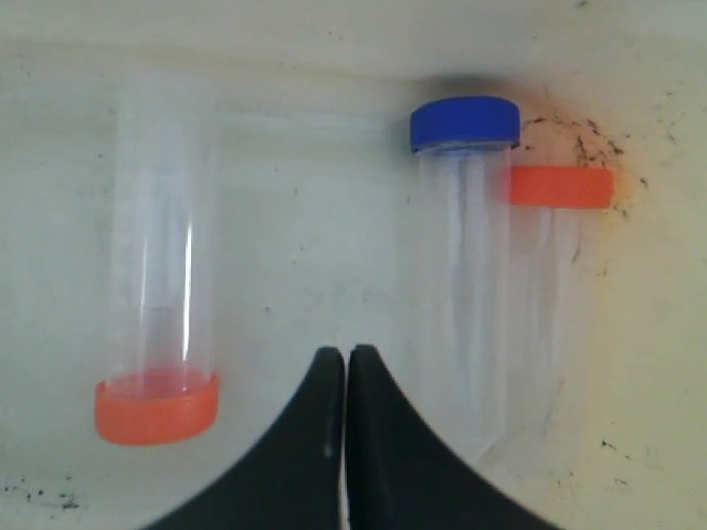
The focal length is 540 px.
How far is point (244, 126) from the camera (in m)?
0.178
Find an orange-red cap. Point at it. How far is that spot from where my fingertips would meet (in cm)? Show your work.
Where the fingertips would meet: pixel (349, 386), depth ≈ 12.0 cm
Orange-red cap: pixel (556, 187), depth ≈ 17.2 cm
Forward = object depth - fingertip depth = 17.2 - 12.0 = 5.2 cm
Right of the fingertips ≈ 6.5 cm
Down from the fingertips ≈ -4.9 cm
Straight-line distance = √(forward² + right² + down²) = √(5.2² + 6.5² + (-4.9)²) = 9.7 cm
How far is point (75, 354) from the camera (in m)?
0.174
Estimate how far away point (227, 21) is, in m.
0.134
